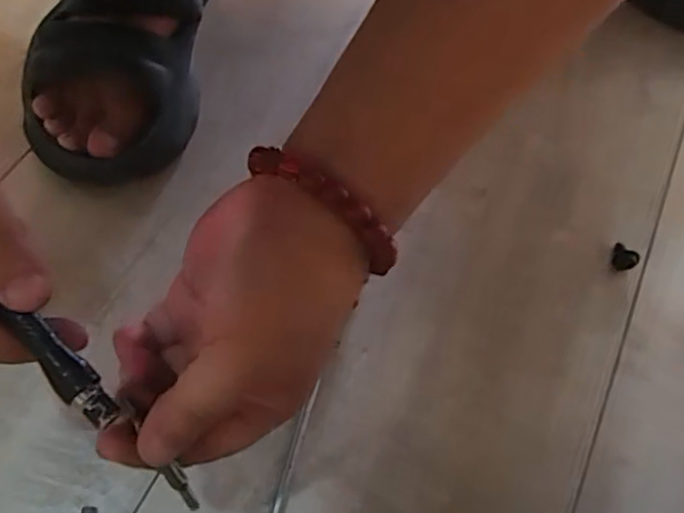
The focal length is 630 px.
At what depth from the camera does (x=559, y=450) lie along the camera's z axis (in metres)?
0.354

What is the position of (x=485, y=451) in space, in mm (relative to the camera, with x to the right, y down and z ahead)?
(77, 106, 348)

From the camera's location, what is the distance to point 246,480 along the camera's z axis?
0.324 meters

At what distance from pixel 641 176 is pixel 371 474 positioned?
0.934ft

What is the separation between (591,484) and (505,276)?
0.125 meters

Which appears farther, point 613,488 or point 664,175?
point 664,175

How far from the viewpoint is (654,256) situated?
42.7 cm

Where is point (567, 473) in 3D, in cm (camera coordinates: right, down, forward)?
(11.9, 11.7, 34.8)

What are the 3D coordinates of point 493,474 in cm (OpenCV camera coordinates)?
(8.0, 11.7, 34.3)

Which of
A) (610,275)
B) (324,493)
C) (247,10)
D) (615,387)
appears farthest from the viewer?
(247,10)

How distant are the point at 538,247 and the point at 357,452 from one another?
17.7cm

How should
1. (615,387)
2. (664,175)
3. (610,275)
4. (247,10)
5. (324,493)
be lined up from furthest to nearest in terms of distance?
(247,10) → (664,175) → (610,275) → (615,387) → (324,493)

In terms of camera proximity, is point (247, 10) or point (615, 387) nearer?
point (615, 387)

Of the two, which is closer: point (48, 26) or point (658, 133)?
point (48, 26)

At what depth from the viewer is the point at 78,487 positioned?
0.314 m

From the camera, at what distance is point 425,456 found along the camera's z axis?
0.343 metres

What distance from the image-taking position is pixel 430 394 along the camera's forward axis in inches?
14.15

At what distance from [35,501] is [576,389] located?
0.995ft

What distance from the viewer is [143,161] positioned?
39.5cm

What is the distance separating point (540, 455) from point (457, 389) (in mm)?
55

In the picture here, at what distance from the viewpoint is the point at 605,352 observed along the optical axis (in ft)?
1.267

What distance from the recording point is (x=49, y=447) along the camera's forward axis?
32.3 cm

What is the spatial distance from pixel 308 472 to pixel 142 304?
0.474 feet
